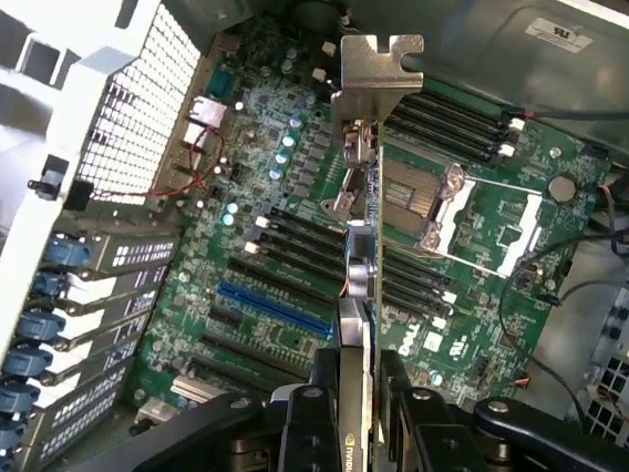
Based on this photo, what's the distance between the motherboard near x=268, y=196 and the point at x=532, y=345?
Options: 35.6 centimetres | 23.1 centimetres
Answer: 23.1 centimetres
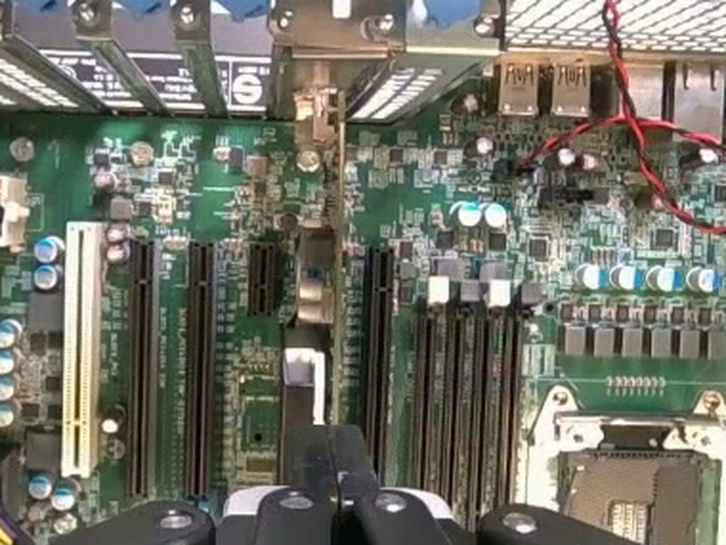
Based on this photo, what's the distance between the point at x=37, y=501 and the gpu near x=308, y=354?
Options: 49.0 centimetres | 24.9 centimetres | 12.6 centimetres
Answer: 12.6 centimetres
